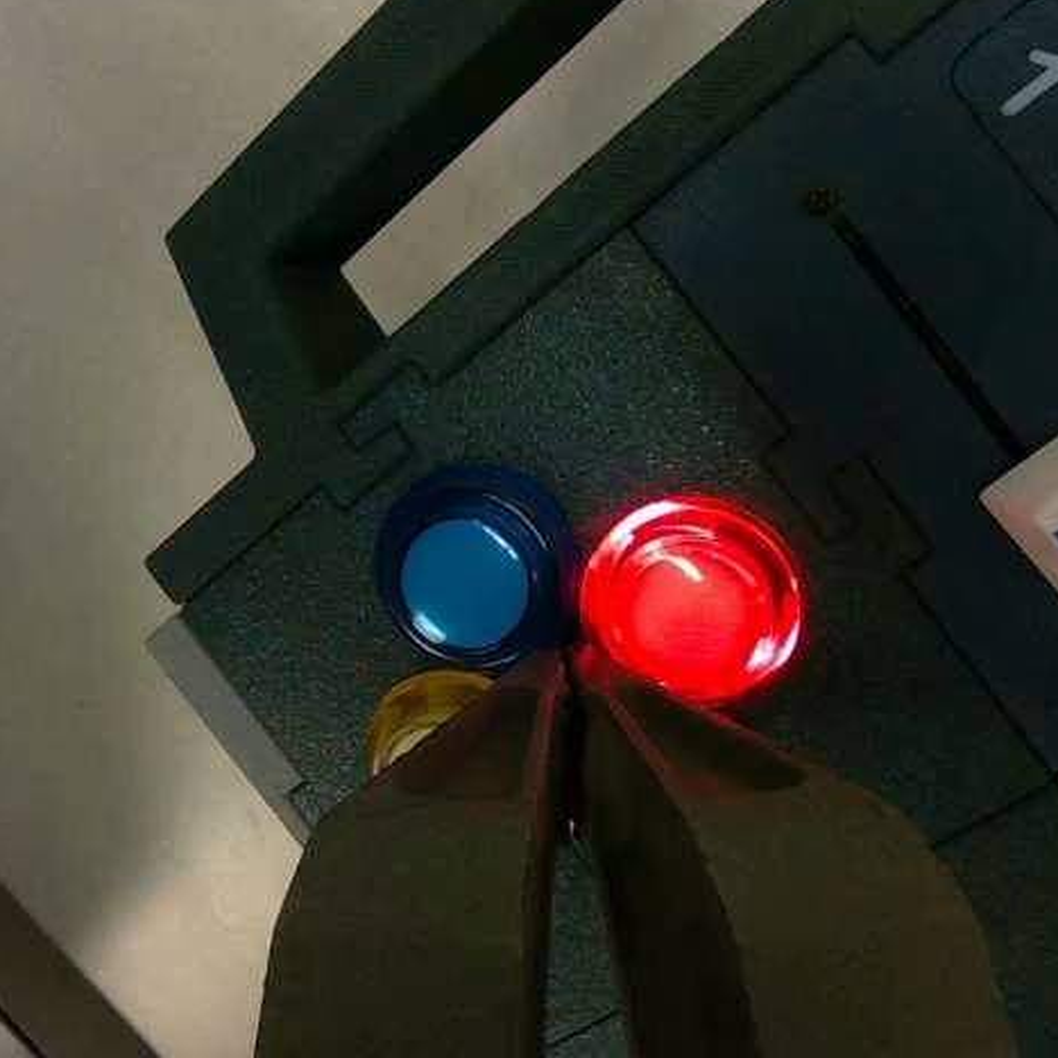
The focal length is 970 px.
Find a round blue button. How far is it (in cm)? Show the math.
Location: (461, 576)
Endpoints: (465, 519), (465, 649)
Apparent size = 649 - 519 = 130 px
Real size ≈ 2.0 cm
Depth = focal length * real size / apparent size = 970 * 2.0 / 130 = 14.9 cm
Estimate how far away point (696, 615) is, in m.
0.14
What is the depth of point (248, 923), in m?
0.28
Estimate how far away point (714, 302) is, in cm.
13.3
